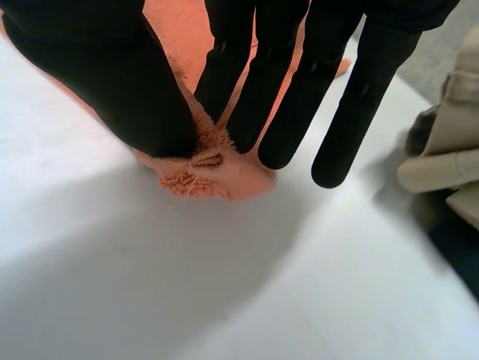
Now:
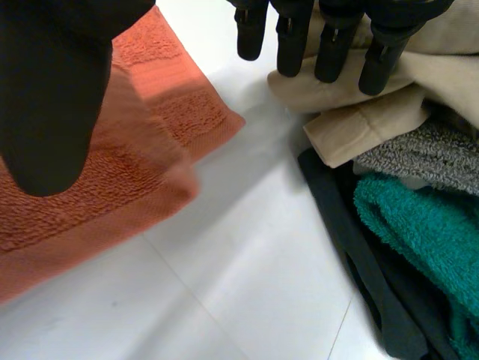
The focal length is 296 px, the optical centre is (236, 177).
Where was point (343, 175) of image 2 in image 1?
out of view
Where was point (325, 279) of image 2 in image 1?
out of view
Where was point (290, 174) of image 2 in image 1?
[427, 251]
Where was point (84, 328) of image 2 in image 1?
out of view
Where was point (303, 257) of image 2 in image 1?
out of view
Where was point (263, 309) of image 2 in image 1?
out of view
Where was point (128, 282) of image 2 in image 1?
out of view
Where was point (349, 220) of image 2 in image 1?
out of view
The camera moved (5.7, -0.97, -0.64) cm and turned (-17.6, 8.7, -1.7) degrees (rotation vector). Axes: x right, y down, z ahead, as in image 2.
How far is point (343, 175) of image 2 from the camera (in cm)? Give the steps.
Match in image 1: out of view, so can't triangulate
Depth ≈ 22.6 cm
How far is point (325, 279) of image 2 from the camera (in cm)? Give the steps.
Match in image 1: out of view, so can't triangulate
Depth ≈ 21.4 cm
